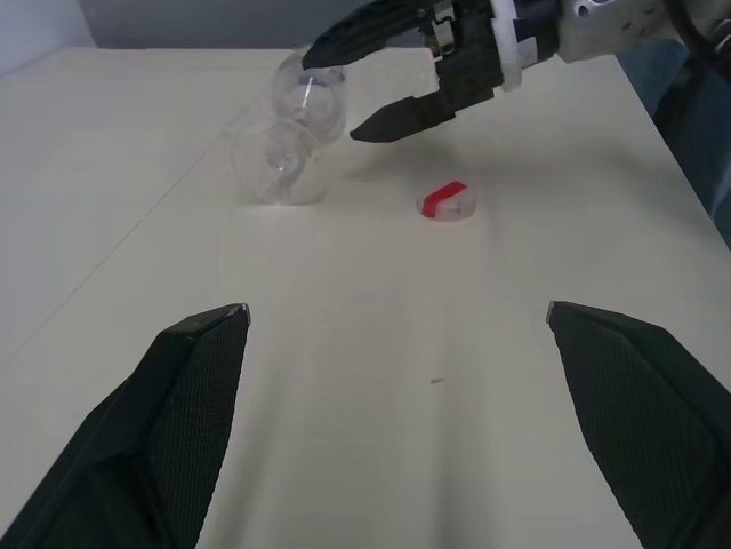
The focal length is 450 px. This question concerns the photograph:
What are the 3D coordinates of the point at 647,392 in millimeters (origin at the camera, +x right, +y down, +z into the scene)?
(43, 18, 69)

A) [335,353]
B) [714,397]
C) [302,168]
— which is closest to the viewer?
[714,397]

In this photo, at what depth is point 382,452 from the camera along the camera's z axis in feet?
0.64

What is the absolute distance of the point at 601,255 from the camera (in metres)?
0.28

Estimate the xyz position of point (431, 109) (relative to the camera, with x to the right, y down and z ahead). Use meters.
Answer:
(0.040, -0.104, 0.282)

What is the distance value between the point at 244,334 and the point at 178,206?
0.28 m

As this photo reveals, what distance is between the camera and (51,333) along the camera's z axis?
25.6 cm

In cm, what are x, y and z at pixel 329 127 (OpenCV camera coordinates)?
(-3.2, -12.7, 38.5)

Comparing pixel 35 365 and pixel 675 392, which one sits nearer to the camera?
pixel 675 392

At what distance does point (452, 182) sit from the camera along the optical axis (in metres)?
0.32

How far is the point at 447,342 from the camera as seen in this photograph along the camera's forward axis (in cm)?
23.8

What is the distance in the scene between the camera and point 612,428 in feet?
0.26

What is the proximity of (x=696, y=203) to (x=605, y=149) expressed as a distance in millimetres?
86

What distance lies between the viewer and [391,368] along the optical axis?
8.96 inches

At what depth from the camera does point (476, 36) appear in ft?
0.82

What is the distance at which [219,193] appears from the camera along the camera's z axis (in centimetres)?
35.4

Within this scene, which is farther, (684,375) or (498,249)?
(498,249)

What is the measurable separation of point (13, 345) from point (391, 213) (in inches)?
9.57

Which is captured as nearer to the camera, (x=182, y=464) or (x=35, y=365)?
(x=182, y=464)

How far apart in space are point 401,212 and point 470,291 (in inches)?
3.46

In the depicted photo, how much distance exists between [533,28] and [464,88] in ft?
0.16

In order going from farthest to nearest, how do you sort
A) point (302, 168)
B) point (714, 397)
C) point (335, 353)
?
point (302, 168) → point (335, 353) → point (714, 397)

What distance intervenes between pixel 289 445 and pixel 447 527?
74 millimetres
